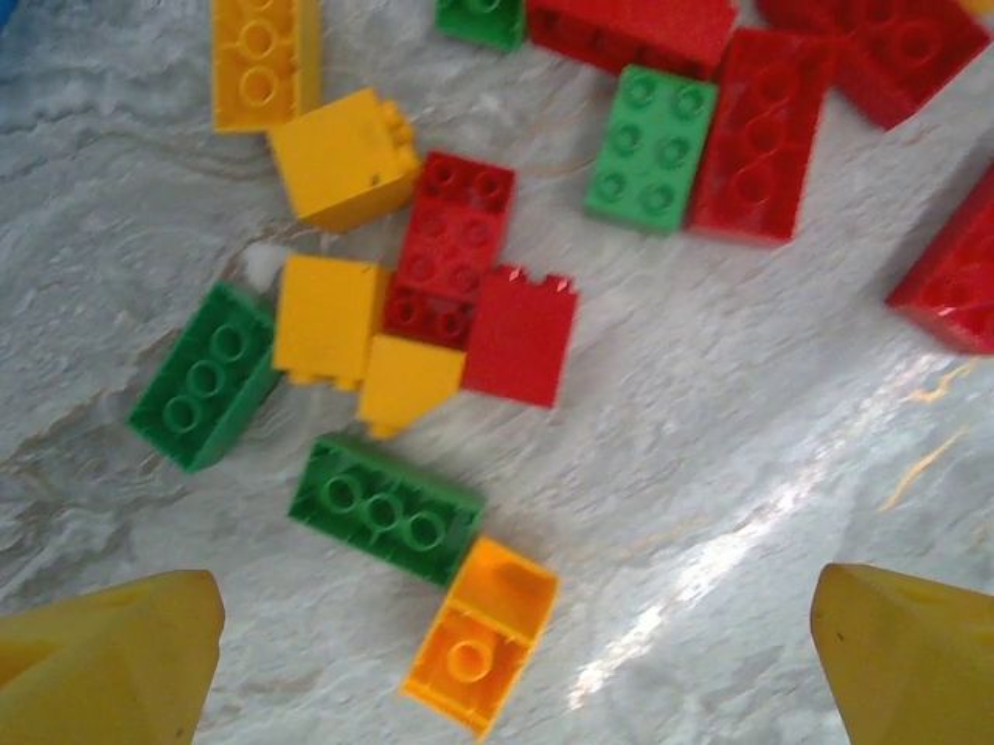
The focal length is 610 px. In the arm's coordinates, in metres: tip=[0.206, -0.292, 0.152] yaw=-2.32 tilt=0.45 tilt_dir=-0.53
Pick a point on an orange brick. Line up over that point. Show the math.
Orange brick: at (479, 637)
Going straight down, the gripper lands at: (553, 466)
Error right in the image ≈ -0.022 m
Error up in the image ≈ -0.050 m
Image right, in the arm's axes = (cos(yaw), sin(yaw)) = (cos(-2.32), sin(-2.32)) = (-0.681, -0.732)
Image up, in the arm's axes = (-sin(yaw), cos(yaw)) = (0.732, -0.681)
Move = error right × image right + error up × image up = -0.022 × (-0.681, -0.732) + (-0.050) × (0.732, -0.681) = (-0.022, 0.050) m
Target = tip + move = (0.206, -0.292) + (-0.022, 0.050) = (0.184, -0.242) m
Length of the move = √((-0.022)² + 0.050²) = 0.055 m
Lined up before the move (within 0.02 m)? 0.055 ≥ 0.02, so no
